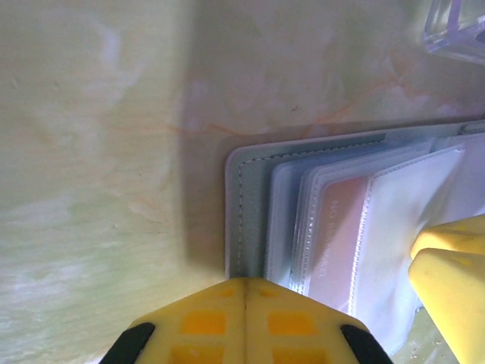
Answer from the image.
If someone looks at a mirrored copy of this photo, which side, right or left, should they search for the holder at column 456, row 32?
=> Left.
Which side, right or left, should the arm veer to deliberately nudge the holder at column 456, row 32?
=> Right.
Would a gripper starting at the left edge of the image have less or more risk of hitting the red credit card at column 342, row 237 than one at the right edge?
=> Less.
